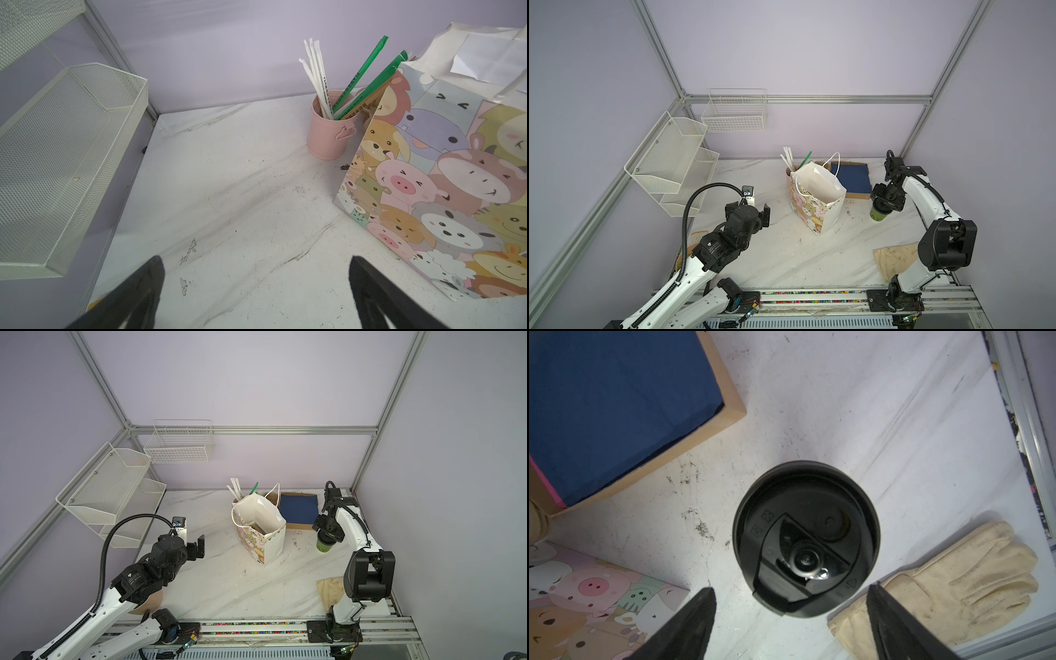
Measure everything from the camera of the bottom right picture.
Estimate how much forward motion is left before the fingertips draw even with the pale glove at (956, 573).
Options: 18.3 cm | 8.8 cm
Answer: 8.8 cm
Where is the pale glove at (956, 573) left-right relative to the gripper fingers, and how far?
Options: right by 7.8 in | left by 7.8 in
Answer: right by 7.8 in
